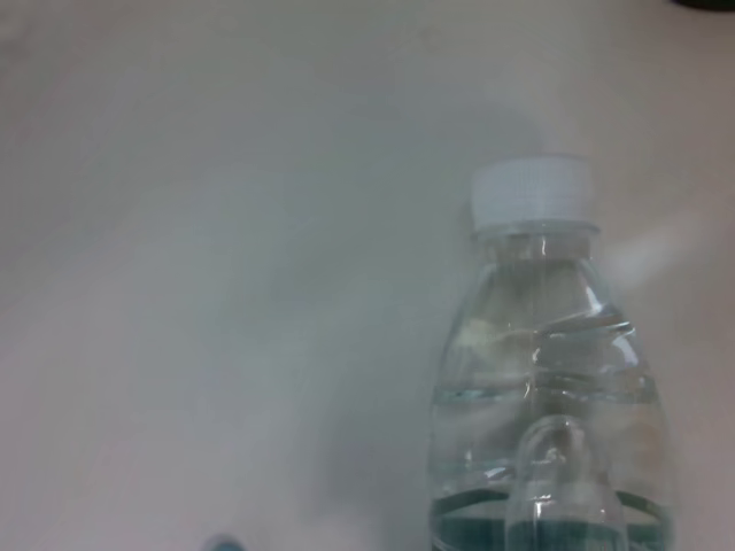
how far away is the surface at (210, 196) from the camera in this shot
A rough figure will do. About 22 centimeters.
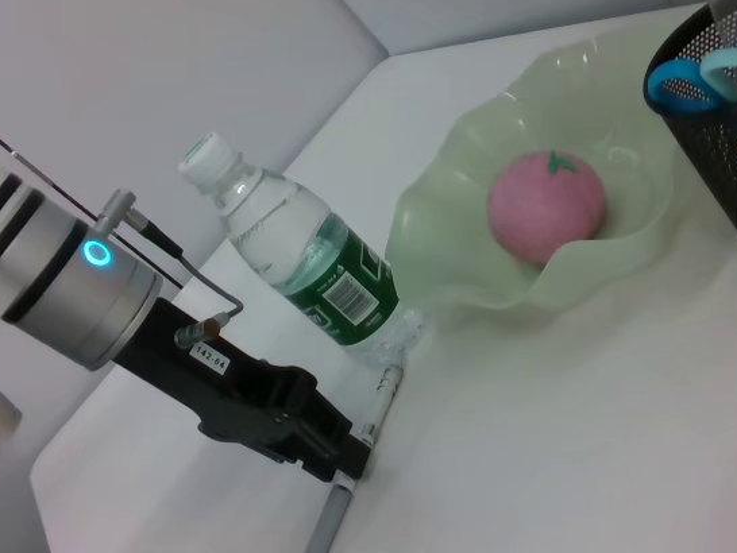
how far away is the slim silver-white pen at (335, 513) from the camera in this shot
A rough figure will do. About 45 centimeters.
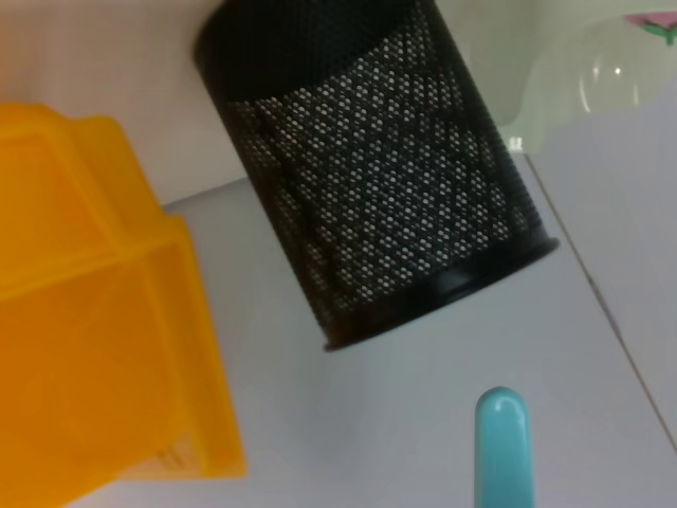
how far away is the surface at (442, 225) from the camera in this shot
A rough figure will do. About 18 centimeters.
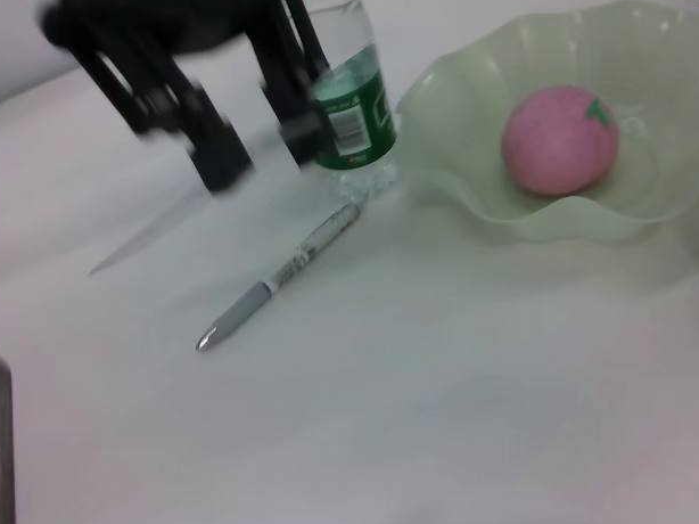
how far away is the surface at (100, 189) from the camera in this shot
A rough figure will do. About 57 centimeters.
